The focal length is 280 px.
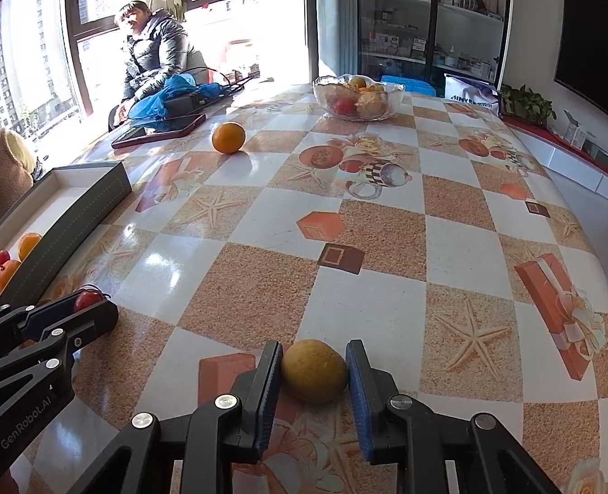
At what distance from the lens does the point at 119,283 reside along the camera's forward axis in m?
0.159

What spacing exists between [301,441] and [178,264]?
0.128 m

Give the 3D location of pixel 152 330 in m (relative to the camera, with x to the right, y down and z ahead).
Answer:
(-0.085, 0.044, 0.134)

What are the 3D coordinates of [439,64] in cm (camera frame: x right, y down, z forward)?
(80.3, -115.5, 131.0)

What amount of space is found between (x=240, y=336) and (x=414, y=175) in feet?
0.655

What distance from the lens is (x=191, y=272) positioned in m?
0.163

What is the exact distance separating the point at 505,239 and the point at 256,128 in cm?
29.9

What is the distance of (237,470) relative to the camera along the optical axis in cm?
8.5

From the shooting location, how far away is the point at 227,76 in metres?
1.055

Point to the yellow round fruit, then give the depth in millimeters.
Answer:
[315, 370], 99 millimeters

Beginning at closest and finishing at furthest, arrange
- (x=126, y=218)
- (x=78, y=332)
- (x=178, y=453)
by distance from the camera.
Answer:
(x=178, y=453) → (x=78, y=332) → (x=126, y=218)

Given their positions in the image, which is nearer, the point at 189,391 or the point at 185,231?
the point at 189,391

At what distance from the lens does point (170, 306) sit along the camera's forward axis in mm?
145

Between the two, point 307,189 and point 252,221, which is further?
point 307,189

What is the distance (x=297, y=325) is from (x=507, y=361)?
114 mm

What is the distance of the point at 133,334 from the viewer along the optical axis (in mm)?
132

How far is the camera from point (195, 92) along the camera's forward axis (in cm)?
40.7

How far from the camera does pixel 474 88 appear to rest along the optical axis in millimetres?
1157
